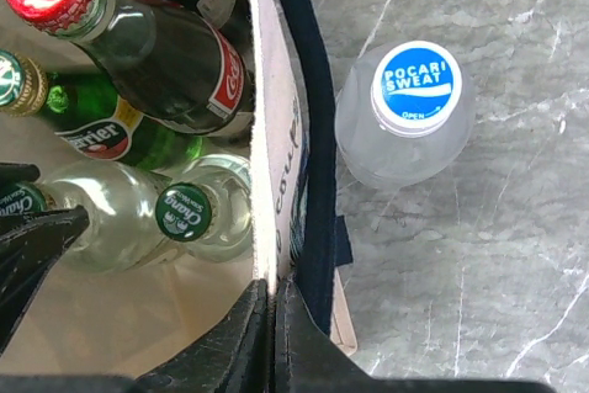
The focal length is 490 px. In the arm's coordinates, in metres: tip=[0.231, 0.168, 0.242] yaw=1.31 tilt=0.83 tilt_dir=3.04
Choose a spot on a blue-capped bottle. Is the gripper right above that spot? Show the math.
Blue-capped bottle: at (406, 111)
Going straight down, the gripper lands at: (333, 239)
Offset right in the image: about 0.040 m
Offset up in the image: about 0.058 m
Image right, in the arm's axes = (cos(yaw), sin(yaw)) = (cos(1.31), sin(1.31)) = (0.258, 0.966)
Image up, in the arm's axes = (-sin(yaw), cos(yaw)) = (-0.966, 0.258)
Move = offset right * image right + offset up * image up = 0.040 * (0.258, 0.966) + 0.058 * (-0.966, 0.258) = (-0.046, 0.054) m
Target = tip + move = (0.231, 0.168) + (-0.046, 0.054) = (0.185, 0.222) m
Length of the move = sqrt((-0.046)^2 + 0.054^2) = 0.071 m
Lined up (within 0.02 m)? 0.071 >= 0.02, so no
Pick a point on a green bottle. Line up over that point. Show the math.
Green bottle: at (77, 100)
Going straight down, the gripper lands at: (333, 239)
Offset right in the image: about -0.121 m
Offset up in the image: about 0.080 m
Image right, in the arm's axes = (cos(yaw), sin(yaw)) = (cos(1.31), sin(1.31)) = (0.258, 0.966)
Image up, in the arm's axes = (-sin(yaw), cos(yaw)) = (-0.966, 0.258)
Move = offset right * image right + offset up * image up = -0.121 * (0.258, 0.966) + 0.080 * (-0.966, 0.258) = (-0.108, -0.096) m
Target = tip + move = (0.231, 0.168) + (-0.108, -0.096) = (0.123, 0.072) m
Length of the move = sqrt((-0.108)^2 + (-0.096)^2) = 0.144 m
Lined up before the move (within 0.02 m)? 0.144 >= 0.02, so no
